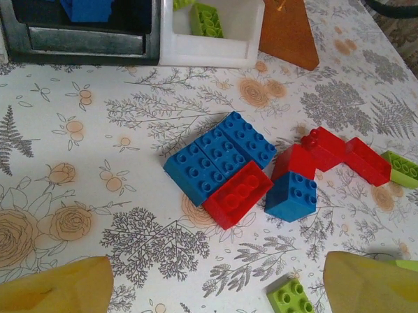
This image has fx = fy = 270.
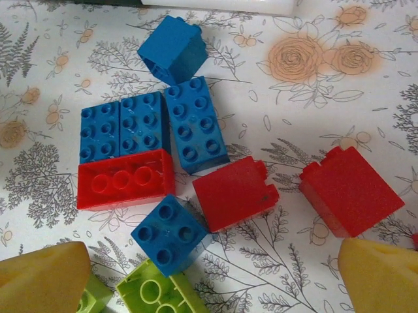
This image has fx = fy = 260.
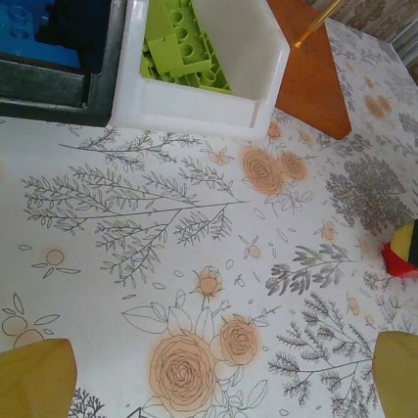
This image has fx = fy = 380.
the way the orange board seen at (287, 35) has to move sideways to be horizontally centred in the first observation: left.
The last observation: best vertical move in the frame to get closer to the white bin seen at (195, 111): up
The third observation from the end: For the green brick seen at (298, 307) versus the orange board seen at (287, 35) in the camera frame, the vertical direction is down.
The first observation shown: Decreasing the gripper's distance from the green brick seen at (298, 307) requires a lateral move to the right.
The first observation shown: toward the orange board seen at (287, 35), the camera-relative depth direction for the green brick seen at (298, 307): farther
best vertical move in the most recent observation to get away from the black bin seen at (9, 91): down
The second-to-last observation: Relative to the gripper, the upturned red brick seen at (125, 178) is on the left.
